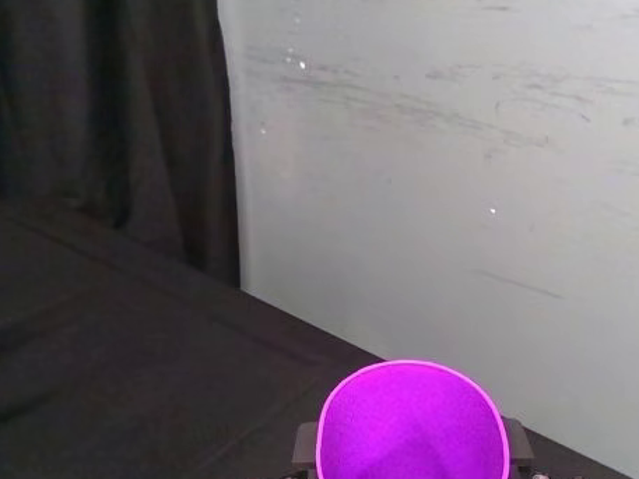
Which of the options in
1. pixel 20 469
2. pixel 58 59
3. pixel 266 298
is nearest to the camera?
pixel 20 469

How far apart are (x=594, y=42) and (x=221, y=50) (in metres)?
0.54

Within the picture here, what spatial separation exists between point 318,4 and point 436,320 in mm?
467

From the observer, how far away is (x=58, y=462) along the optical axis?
0.38m

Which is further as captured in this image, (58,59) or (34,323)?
(58,59)

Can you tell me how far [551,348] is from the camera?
26.78 inches

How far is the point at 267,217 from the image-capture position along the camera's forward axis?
964 mm

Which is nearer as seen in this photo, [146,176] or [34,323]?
[34,323]

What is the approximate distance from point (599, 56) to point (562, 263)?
234 mm

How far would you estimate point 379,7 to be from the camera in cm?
69.9

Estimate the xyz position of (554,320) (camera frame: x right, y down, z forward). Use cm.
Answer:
(29.7, 10.2, 66.6)

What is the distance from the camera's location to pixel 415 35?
2.222 feet

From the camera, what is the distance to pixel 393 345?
868 millimetres

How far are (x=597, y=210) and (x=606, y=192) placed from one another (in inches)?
0.89

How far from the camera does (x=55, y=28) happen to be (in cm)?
77.2

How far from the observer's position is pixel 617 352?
0.62 m

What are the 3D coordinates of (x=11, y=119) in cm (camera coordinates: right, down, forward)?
(-40.7, -15.9, 78.3)
